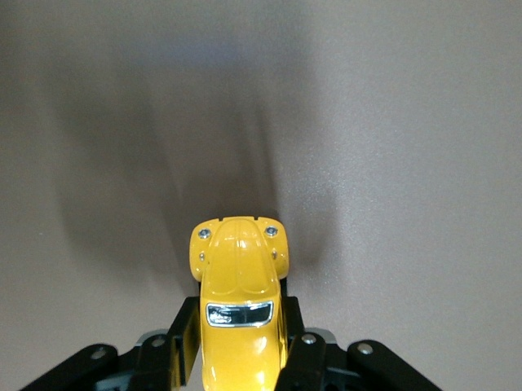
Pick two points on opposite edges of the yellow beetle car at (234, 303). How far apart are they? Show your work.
True size: about 3.3 cm
Edges: (200, 303), (280, 303)
Size in pixels = 280 - 200 = 80 px
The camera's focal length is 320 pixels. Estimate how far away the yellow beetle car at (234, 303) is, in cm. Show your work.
Distance from the camera = focal length * true size / size in pixels = 320 * 3.3 / 80 = 13.2 cm
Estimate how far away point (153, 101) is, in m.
0.149
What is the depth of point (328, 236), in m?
0.162
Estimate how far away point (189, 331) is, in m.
0.132
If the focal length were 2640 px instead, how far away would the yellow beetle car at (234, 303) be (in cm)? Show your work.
Distance from the camera = focal length * true size / size in pixels = 2640 * 3.3 / 80 = 108.9 cm
